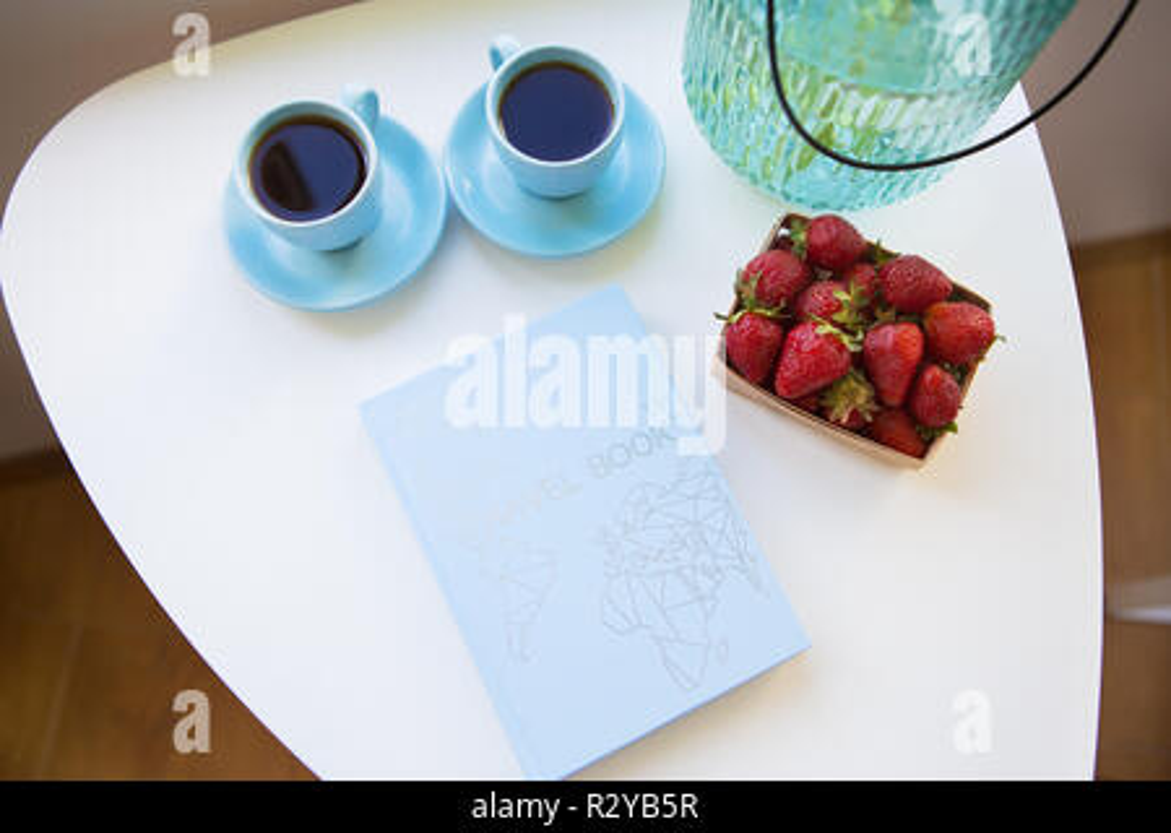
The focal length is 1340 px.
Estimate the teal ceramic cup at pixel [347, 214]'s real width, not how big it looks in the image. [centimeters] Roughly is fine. 7 centimeters
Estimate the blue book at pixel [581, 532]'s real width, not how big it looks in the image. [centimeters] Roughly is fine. 15 centimeters
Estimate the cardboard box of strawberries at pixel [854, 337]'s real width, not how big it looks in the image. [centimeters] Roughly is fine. 12 centimeters
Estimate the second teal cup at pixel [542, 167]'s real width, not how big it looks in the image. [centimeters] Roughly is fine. 7 centimeters
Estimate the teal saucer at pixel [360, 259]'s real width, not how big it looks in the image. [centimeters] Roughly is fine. 11 centimeters
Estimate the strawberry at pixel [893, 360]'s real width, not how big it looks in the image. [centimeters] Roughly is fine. 3 centimeters
